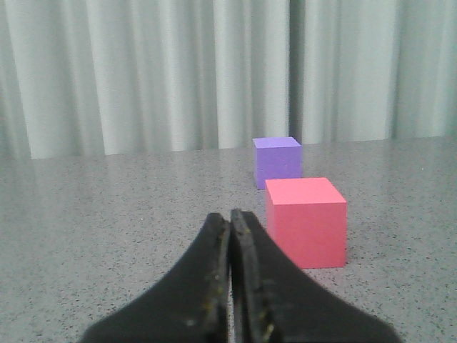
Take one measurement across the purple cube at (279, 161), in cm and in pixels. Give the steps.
Physical size ≈ 6.6 cm
Endpoints: (254, 163), (302, 161)
Apparent size = sqrt((302 - 254)^2 + (163 - 161)^2) = 48 px
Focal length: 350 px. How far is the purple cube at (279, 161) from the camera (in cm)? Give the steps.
Distance from the camera = focal length * physical size / apparent size = 350 * 6.6 / 48 = 48.1 cm
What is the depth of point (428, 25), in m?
0.695
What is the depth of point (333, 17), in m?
0.693
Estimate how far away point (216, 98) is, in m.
0.718
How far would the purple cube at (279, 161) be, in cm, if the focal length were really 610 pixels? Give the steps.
Distance from the camera = focal length * physical size / apparent size = 610 * 6.6 / 48 = 83.9 cm
